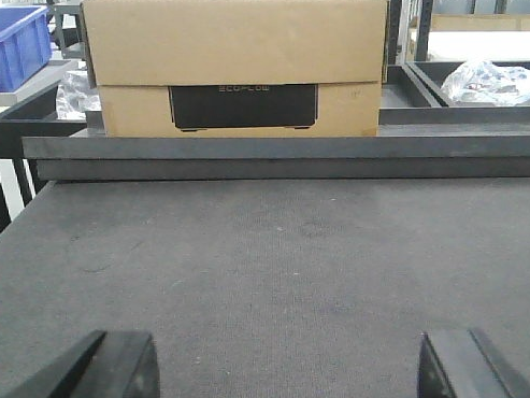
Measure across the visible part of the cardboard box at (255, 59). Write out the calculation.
Physical size ≈ 46.3 cm
Opposite edges: (91, 59), (383, 59)
Size in pixels = 383 − 91 = 292 px
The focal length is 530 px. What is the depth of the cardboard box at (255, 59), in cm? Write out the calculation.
Distance from the camera = focal length × physical size / size in pixels = 530 × 46.3 / 292 = 84.0 cm
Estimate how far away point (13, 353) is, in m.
0.554
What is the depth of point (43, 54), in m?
1.789
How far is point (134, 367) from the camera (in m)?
0.096
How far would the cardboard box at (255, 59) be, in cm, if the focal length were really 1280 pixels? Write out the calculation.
Distance from the camera = focal length × physical size / size in pixels = 1280 × 46.3 / 292 = 203.0 cm
